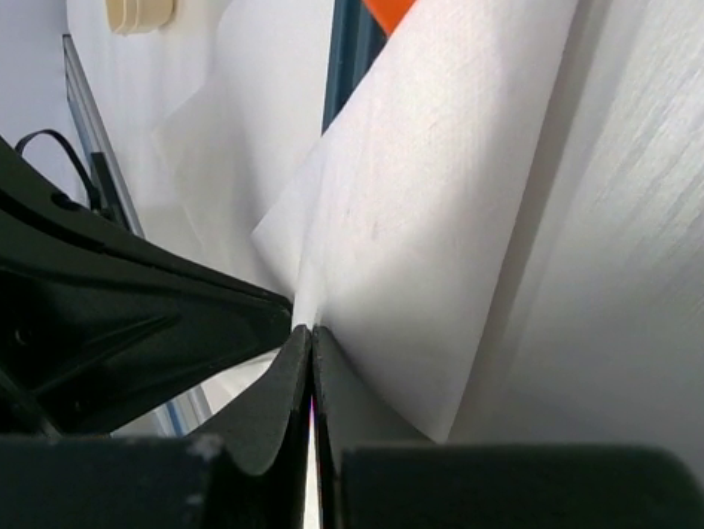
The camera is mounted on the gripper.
800 millimeters: is the point at column 118, row 179 farther than that from the camera? Answer yes or no.
=> No.
Compute the norm of the vector from the point at column 608, row 210 to the point at column 344, row 27. (Unit: millimeters)
=> It's about 72 millimeters.
which is nearer, the point at column 608, row 210 or the point at column 192, row 63
=> The point at column 608, row 210, it seems.
What distance separates the point at column 173, row 419 from the camera? (Unit: millimeters)
=> Approximately 393 millimeters.
How far away does the point at column 344, row 27 sit from the point where this was shot? (Unit: millimeters)
=> 128 millimeters.
